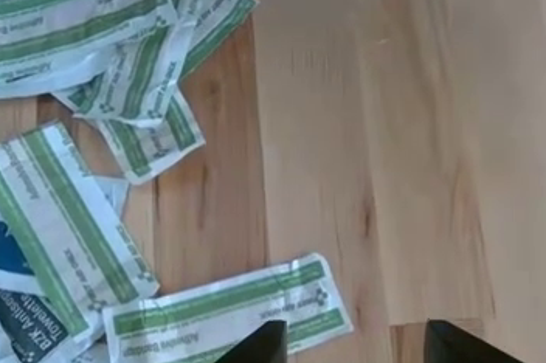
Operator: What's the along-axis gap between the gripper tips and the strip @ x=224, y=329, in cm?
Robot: About 6.9cm along the axis.
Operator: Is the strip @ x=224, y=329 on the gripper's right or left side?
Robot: Left for the strip @ x=224, y=329.
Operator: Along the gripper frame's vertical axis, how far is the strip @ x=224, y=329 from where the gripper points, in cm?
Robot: Shift 3.6cm down.
